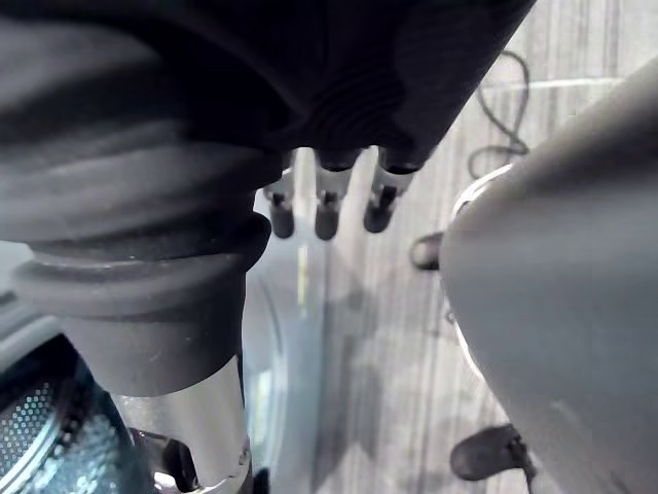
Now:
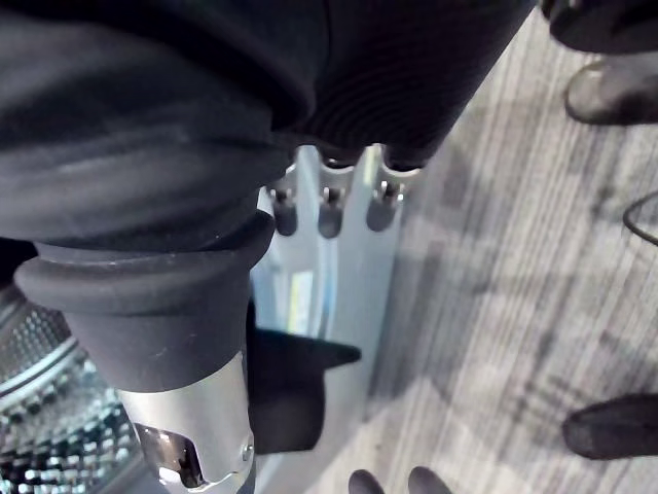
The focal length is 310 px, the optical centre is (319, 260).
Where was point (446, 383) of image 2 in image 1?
[371, 445]
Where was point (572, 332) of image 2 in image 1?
[446, 389]
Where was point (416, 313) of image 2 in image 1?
[342, 388]
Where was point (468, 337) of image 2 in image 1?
[382, 403]
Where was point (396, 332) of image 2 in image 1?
[327, 408]
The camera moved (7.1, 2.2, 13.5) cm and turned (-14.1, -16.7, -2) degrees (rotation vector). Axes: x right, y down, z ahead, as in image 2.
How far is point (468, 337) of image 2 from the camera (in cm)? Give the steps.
In image 1: (382, 403)
Lens distortion: small
With the camera's turn undone = (382, 403) rotated by (14.1, 16.7, 2) degrees = (471, 331)
Parallax in y = 331 - 337 = -6 px, too small to triangulate
Estimated depth: about 47.0 cm
